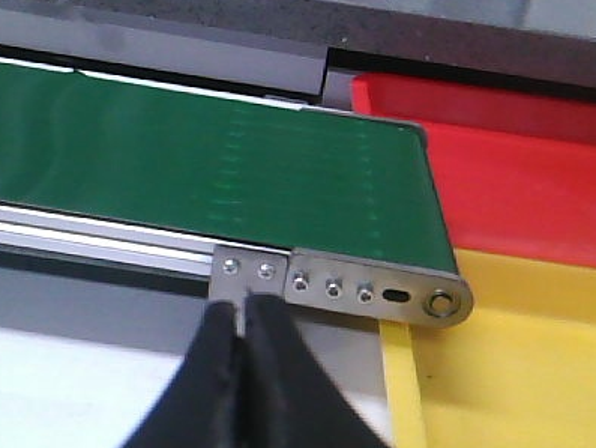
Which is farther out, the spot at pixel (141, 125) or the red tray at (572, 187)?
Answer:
The red tray at (572, 187).
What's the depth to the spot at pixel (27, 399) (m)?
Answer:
0.324 meters.
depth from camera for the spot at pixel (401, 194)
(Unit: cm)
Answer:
38.3 centimeters.
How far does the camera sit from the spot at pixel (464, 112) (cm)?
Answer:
62.8 centimeters.
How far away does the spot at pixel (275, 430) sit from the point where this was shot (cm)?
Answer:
8.0 centimeters.
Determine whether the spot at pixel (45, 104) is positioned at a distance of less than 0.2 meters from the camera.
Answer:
Nope.
